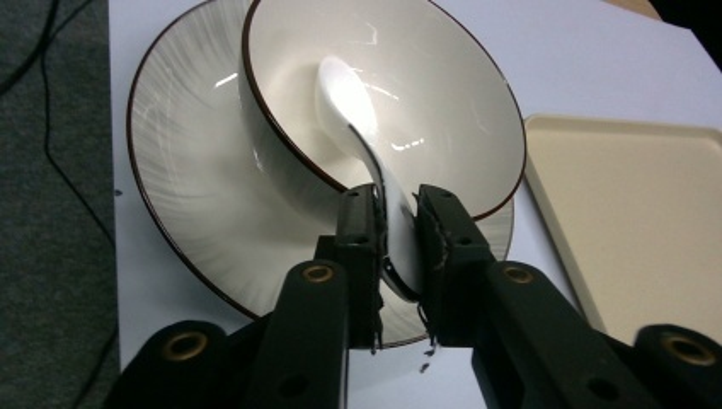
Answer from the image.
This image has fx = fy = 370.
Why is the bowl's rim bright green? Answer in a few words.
It isn't; the rim is dark brown.

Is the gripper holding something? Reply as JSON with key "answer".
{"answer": "yes"}

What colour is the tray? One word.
Beige

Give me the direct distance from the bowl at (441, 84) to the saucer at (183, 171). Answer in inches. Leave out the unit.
5

